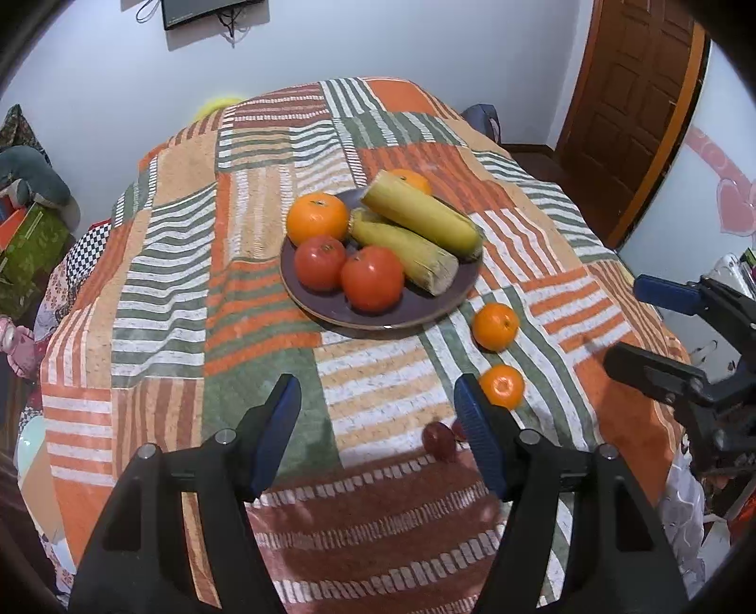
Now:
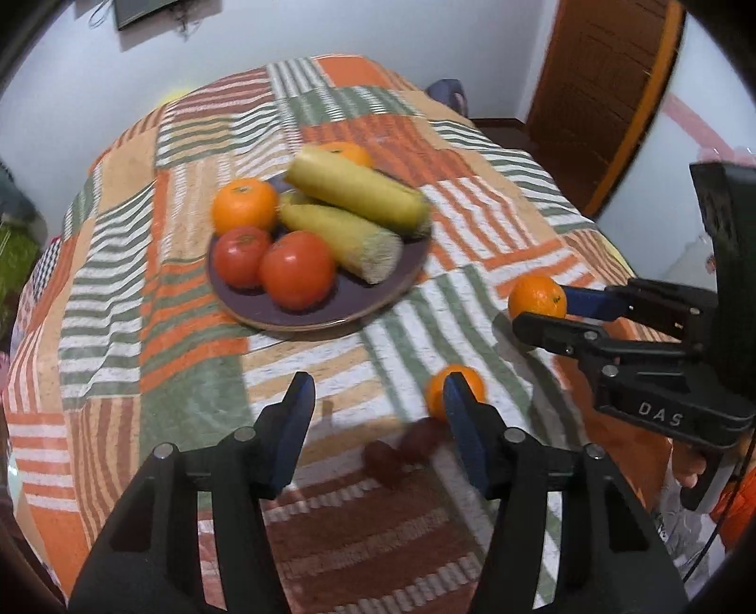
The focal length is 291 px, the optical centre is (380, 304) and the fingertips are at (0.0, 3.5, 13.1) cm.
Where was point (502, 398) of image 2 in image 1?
[534, 395]
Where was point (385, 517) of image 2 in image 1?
[439, 488]
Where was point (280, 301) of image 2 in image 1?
[357, 304]
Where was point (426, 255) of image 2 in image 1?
[477, 275]
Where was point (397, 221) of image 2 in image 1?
[455, 244]
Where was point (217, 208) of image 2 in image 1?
[293, 217]
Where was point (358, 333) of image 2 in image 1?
[418, 336]
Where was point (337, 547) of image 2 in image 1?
[396, 514]
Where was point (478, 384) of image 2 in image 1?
[517, 382]
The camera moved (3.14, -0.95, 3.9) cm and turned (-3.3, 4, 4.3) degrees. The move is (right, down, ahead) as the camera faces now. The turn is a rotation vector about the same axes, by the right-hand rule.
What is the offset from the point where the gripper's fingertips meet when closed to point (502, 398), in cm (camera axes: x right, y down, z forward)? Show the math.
Match in image 1: (534, 395)
Lens distortion: too large to triangulate
Depth: about 16.1 cm
Right of the camera: about 7.5 cm
Down from the camera: about 5.8 cm
Offset = (right, down, depth) - fingertips = (7.5, 5.8, 16.1) - (0.0, 3.5, 13.1) = (7.5, 2.3, 3.0) cm
Between the fingers? no
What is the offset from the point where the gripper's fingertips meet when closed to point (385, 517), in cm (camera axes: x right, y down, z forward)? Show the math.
Match in image 1: (439, 488)
Lens distortion: too large to triangulate
Depth: about 12.5 cm
Right of the camera: about 0.3 cm
Down from the camera: about 11.4 cm
Offset = (right, down, depth) - fingertips = (0.3, 11.4, 12.5) - (0.0, 3.5, 13.1) = (0.3, 7.9, -0.6) cm
Between the fingers? no
